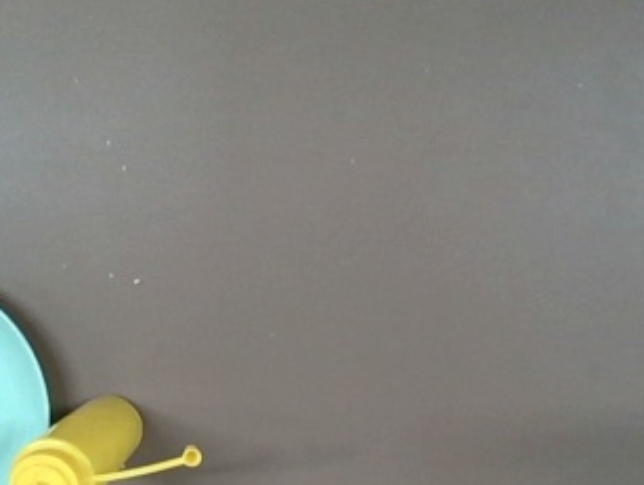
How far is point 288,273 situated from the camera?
1.829ft

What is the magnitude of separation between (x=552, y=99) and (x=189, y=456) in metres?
0.337

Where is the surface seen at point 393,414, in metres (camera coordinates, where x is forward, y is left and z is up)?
(0.558, -0.049, -0.120)

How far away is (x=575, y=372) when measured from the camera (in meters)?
0.564

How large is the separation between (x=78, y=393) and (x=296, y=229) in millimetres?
190

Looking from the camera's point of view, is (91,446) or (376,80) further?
(376,80)

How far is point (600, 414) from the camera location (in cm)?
56.4

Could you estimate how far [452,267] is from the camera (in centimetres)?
56.2

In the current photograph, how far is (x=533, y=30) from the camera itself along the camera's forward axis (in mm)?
566

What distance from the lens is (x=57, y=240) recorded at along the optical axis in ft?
1.815

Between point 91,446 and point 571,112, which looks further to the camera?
point 571,112

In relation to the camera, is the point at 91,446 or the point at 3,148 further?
the point at 3,148

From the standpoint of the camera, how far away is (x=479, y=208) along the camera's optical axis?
56.3 centimetres

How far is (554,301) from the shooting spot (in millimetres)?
564

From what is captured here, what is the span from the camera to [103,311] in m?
0.553

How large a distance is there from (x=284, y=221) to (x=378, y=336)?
0.102 m

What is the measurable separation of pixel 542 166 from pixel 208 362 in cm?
26.3

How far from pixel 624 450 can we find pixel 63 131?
1.461 feet

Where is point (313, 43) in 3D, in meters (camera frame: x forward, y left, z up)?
(0.561, 0.006, 0.131)

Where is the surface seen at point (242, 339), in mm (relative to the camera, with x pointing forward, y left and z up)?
(556, 55, -67)

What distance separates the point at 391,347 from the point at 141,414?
0.180 meters
